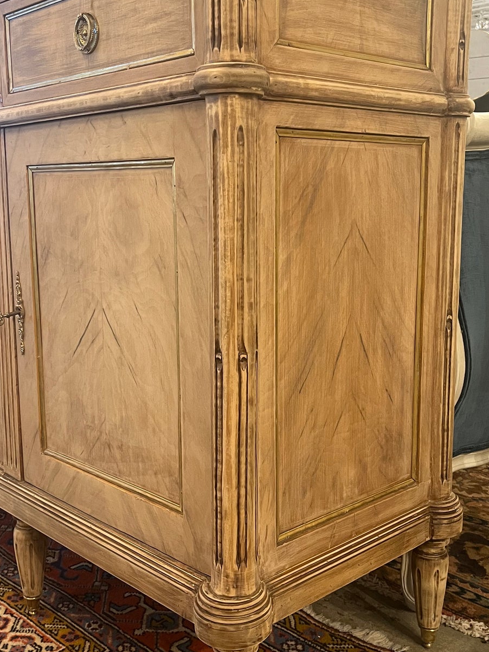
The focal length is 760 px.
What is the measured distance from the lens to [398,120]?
112cm

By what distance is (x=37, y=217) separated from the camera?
1.24 meters

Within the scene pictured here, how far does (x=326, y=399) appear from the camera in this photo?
1.09 meters

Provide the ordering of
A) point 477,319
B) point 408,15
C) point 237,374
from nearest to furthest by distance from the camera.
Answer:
1. point 237,374
2. point 408,15
3. point 477,319

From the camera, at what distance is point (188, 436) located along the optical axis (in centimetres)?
102

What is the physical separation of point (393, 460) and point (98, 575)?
731 millimetres

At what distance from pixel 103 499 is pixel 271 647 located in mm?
420

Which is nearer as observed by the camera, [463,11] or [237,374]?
[237,374]

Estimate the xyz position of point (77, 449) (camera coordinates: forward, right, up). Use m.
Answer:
(1.23, -0.27, -0.20)

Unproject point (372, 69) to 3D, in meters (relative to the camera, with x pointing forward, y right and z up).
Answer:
(1.06, 0.18, 0.36)

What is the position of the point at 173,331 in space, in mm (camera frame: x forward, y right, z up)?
(1027, -96, -8)

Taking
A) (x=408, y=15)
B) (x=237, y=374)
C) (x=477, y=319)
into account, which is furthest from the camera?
(x=477, y=319)

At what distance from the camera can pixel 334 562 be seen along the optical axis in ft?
3.68

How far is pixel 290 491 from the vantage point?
1.05m

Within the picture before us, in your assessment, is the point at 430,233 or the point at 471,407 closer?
the point at 430,233

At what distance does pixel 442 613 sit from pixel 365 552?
386 mm

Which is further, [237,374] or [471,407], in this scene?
[471,407]

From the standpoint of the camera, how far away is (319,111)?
993 mm

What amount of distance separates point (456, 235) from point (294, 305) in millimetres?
376

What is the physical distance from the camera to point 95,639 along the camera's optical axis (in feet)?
4.48

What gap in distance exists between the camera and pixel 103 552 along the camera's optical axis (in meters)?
1.18

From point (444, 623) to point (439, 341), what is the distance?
548 millimetres

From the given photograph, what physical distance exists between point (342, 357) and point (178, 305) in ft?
0.85
